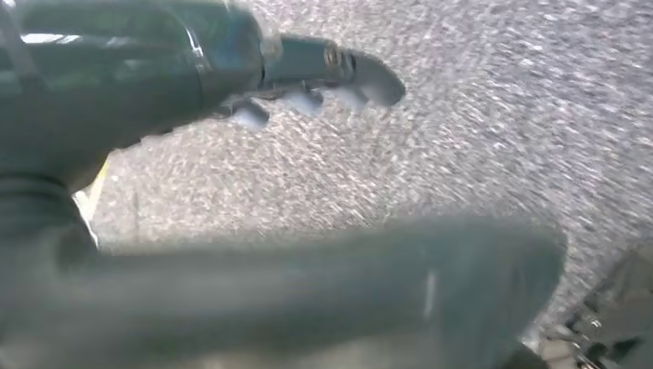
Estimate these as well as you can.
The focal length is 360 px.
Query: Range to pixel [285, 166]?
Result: 33.5 cm
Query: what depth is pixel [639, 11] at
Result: 18.3 cm
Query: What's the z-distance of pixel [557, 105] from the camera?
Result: 20.5 cm
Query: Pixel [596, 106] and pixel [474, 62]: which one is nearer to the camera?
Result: pixel [596, 106]
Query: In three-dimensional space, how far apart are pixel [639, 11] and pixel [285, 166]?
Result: 25.5 cm
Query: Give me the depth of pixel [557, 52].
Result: 20.4 cm
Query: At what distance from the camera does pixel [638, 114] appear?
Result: 18.3 cm
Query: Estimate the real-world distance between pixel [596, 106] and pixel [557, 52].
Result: 3.7 cm
